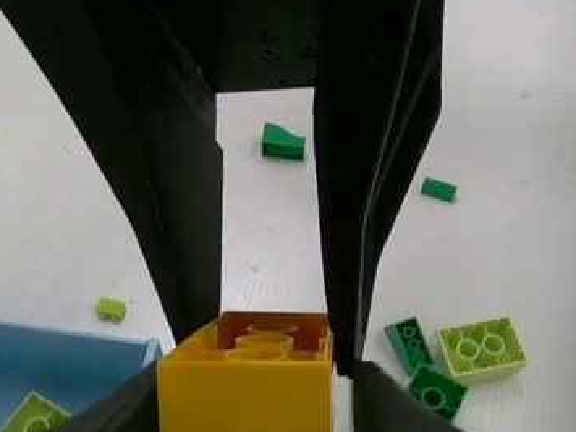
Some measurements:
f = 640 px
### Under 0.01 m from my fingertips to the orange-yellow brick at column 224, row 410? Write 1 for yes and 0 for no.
0

